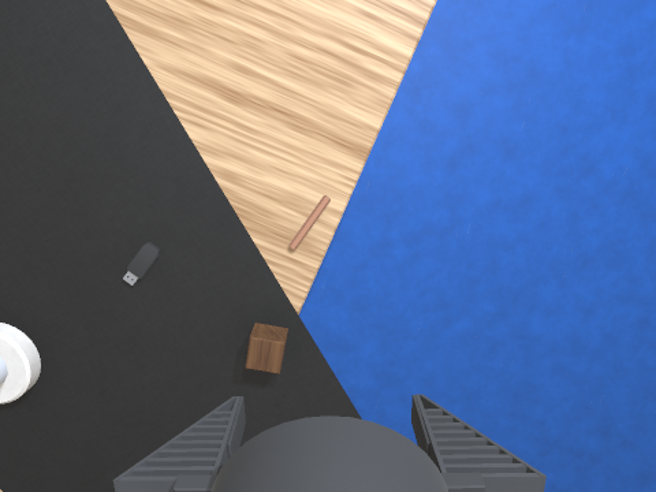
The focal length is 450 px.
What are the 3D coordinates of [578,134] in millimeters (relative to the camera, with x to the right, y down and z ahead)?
(703, -312, 1257)

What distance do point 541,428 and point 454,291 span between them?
0.579 metres

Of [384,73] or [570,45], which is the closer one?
[384,73]

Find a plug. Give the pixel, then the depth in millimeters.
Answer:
[141,263], 451 millimeters

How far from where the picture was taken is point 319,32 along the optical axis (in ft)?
1.319

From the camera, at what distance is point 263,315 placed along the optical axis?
18.54 inches

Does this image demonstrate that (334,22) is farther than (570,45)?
No

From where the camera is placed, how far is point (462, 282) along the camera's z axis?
4.493ft

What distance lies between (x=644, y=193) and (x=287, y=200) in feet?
4.211

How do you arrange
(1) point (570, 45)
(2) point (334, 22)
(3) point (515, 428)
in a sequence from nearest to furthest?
(2) point (334, 22), (1) point (570, 45), (3) point (515, 428)

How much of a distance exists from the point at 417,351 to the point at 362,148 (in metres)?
1.121

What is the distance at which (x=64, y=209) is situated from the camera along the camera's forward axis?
1.461 ft

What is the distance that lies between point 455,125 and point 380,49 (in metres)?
0.919

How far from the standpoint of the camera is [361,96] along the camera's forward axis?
415mm

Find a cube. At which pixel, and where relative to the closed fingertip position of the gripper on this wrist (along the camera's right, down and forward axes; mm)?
(267, 347), offset (-60, 33, 255)

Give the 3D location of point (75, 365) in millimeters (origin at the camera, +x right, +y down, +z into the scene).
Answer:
(-278, 132, 489)

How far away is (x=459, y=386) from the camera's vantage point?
1458 millimetres

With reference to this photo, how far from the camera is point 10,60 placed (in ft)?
1.348

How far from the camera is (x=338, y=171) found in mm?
433
